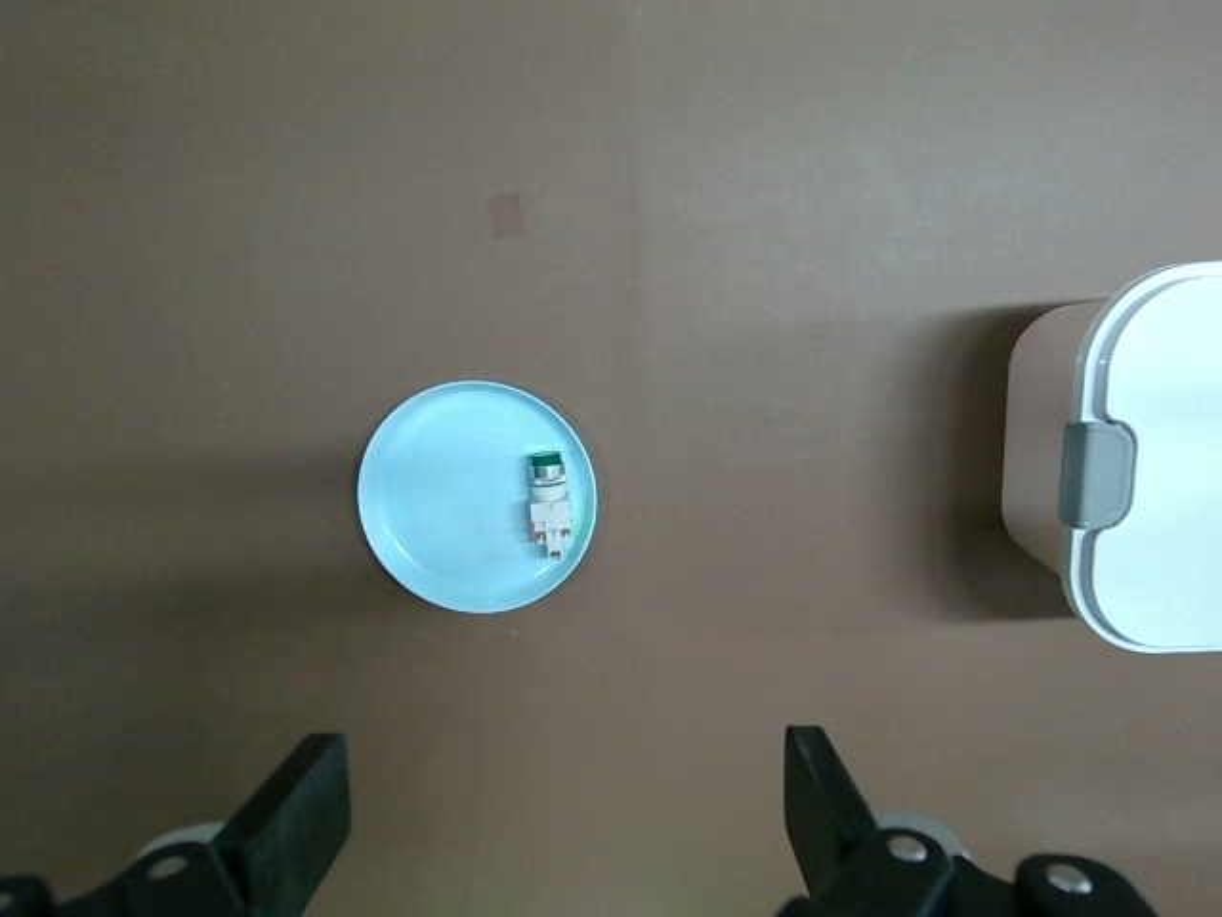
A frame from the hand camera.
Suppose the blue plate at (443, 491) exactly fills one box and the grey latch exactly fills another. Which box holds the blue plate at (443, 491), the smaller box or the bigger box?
the bigger box

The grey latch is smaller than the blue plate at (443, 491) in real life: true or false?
true

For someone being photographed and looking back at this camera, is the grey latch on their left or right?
left

